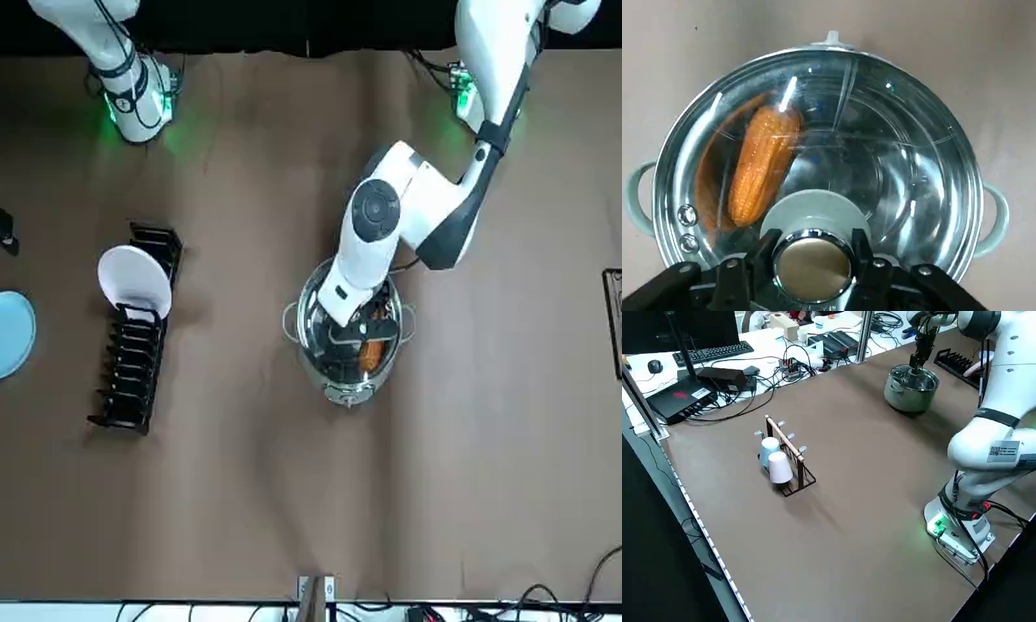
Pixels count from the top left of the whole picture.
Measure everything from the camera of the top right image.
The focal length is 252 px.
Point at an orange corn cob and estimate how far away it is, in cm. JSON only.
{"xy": [761, 166], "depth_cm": 22.8}
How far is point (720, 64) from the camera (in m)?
0.289
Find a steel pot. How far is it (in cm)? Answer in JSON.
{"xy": [1001, 216], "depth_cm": 21.7}
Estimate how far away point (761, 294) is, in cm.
16.0
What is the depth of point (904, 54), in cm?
29.1
